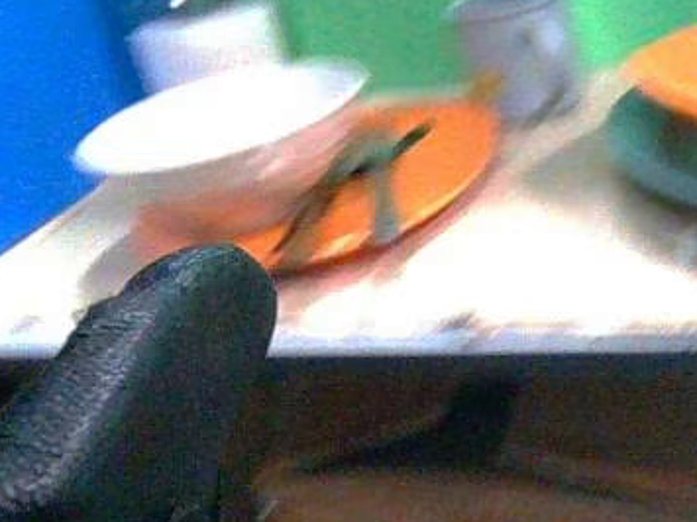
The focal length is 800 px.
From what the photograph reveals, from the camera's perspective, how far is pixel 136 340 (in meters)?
0.074

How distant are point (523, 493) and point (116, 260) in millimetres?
281

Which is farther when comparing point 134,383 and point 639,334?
point 639,334

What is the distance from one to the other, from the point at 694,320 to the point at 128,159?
325mm

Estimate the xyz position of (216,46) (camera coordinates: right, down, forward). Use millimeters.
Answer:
(-93, -154, 580)

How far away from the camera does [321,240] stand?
41.0cm

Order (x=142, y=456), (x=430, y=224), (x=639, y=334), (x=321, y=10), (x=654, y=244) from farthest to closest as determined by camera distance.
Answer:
(x=321, y=10)
(x=430, y=224)
(x=654, y=244)
(x=639, y=334)
(x=142, y=456)

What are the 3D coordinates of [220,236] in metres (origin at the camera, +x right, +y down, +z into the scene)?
(-0.068, -0.013, 0.439)

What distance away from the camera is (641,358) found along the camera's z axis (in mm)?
288

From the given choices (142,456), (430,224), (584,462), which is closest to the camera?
(142,456)

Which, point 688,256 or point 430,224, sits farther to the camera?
point 430,224

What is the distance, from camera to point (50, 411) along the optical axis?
0.222 ft

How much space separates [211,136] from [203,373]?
43.7 centimetres

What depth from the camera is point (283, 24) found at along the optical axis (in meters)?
0.644

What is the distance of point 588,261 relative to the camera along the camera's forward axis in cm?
34.8

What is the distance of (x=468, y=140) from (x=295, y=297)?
0.520ft

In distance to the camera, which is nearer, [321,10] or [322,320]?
[322,320]

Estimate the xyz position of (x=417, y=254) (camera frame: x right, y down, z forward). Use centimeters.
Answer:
(3.4, -0.3, 39.3)

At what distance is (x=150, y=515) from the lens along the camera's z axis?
0.071 metres

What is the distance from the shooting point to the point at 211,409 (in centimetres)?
8.3

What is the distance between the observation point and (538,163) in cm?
44.6

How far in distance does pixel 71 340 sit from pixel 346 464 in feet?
1.587

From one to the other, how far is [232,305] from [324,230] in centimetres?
33.0
